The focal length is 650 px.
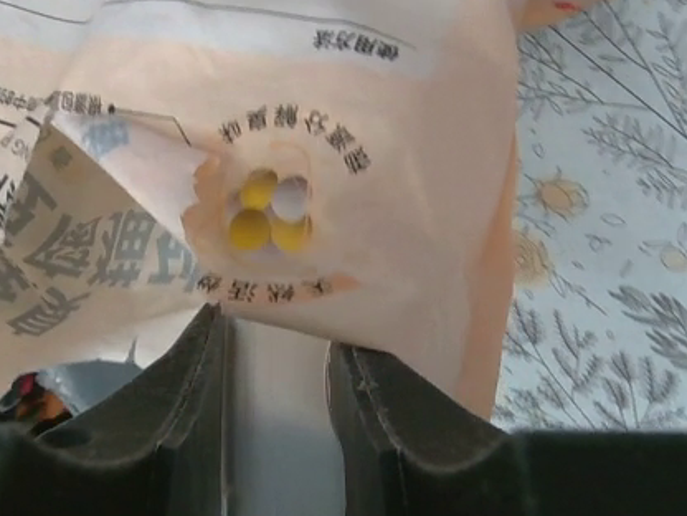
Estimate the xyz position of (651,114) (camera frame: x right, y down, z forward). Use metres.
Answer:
(0.108, -0.050, 0.234)

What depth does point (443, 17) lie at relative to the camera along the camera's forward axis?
13.2 cm

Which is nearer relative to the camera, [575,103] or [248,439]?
[248,439]

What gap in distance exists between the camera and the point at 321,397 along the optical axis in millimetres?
121

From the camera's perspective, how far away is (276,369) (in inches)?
4.75

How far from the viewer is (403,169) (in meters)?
0.121

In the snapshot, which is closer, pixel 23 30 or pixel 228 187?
pixel 228 187

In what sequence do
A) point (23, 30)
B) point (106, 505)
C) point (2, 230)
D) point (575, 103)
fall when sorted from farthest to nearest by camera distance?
point (575, 103) → point (23, 30) → point (2, 230) → point (106, 505)

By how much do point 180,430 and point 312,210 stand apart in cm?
5.3

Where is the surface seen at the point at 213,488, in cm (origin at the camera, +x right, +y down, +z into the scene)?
(-2.0, 3.6, 10.0)

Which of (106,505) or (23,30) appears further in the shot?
(23,30)

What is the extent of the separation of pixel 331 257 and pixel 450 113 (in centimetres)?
3.7

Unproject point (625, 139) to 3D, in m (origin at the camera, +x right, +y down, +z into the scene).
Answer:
(0.103, -0.043, 0.244)

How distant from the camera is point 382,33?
0.128 m

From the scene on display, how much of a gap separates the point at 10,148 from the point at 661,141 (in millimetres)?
213

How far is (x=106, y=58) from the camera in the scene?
137 mm

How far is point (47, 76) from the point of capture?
7.19 inches

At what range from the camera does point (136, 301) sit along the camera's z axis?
187 mm

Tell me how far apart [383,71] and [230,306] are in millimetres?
54

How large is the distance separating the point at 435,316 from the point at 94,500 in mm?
87

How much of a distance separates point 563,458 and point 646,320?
27.0 cm

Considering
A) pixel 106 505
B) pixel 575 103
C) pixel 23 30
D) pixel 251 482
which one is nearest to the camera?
pixel 106 505

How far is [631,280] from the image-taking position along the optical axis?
272mm
